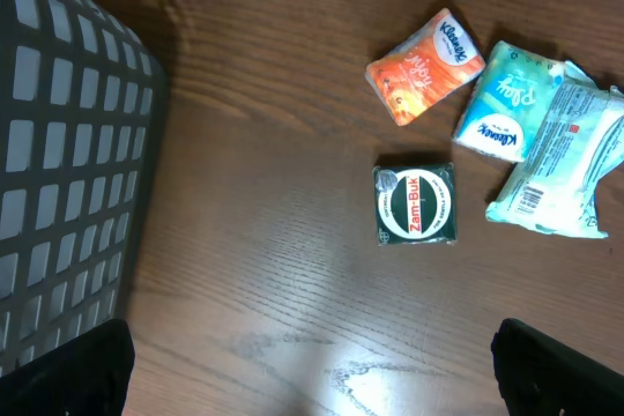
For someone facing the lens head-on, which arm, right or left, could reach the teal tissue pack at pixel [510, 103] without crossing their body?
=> Left
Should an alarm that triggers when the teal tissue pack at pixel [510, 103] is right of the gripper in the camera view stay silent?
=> No
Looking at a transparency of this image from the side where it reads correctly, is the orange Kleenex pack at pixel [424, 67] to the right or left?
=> Right
